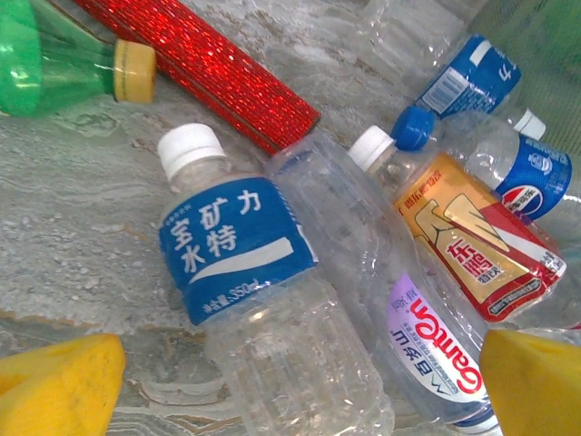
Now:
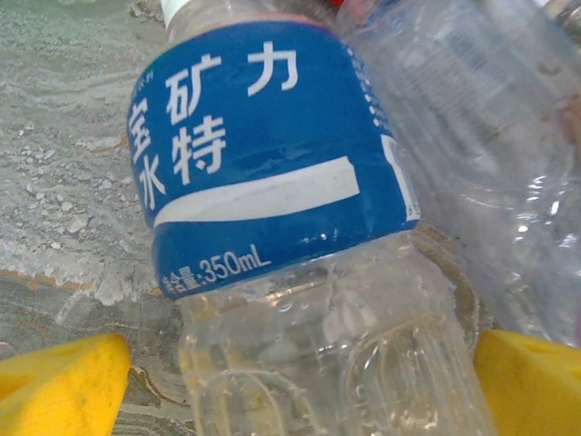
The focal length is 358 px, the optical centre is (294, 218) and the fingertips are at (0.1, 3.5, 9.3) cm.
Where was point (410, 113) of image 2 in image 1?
[308, 214]
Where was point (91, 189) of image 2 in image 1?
[102, 259]
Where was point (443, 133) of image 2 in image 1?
[326, 227]
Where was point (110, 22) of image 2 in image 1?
[117, 150]
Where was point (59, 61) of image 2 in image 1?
[81, 173]
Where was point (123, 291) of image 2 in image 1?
[123, 327]
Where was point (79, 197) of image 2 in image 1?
[93, 264]
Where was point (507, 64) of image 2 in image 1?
[349, 197]
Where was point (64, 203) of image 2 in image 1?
[82, 268]
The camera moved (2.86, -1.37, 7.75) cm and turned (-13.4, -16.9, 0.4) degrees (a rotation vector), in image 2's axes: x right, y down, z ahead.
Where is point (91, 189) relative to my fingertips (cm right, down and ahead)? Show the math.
Same point in image 1: (102, 259)
Lens distortion: small
Corrected for the turn = (102, 259) rotated by (13.4, 16.9, -0.4) degrees = (223, 175)
Disparity in x = 223 - 91 = 132 px
Pixels from centre = 223 - 294 = -71 px
Depth = (focal length * move right - pixels from centre * move ahead) / disparity = (358 * 2.86 - (-71) * 7.75) / 132 = (1023.88 - (-550.25)) / 132 = 1574.13 / 132 = 11.9 cm
Right of the camera: about -6.9 cm
Down from the camera: about -1.0 cm
From the fingertips = (right, down, depth) - fingertips = (-6.9, -1.0, 11.9) - (0.1, 3.5, 9.3) = (-7.0, -4.5, 2.6) cm
Between the fingers? no
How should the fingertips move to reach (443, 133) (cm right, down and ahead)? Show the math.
Same point in image 1: (326, 227)
Lens distortion: small
Corrected for the turn = (326, 227) rotated by (13.4, 16.9, -0.4) degrees = (441, 138)
Disparity in y = 138 - 133 = 5 px, too small to triangulate
Depth by eye: about 13.4 cm
Right of the camera = (x - centre x) * depth / focal length = (443 - 294) * 13.4 / 358 = 5.6 cm
Down from the camera = (y - centre y) * depth / focal length = (133 - 218) * 13.4 / 358 = -3.2 cm
From the fingertips = (right, down, depth) - fingertips = (5.6, -3.2, 13.4) - (0.1, 3.5, 9.3) = (5.5, -6.7, 4.1) cm
Between the fingers? no
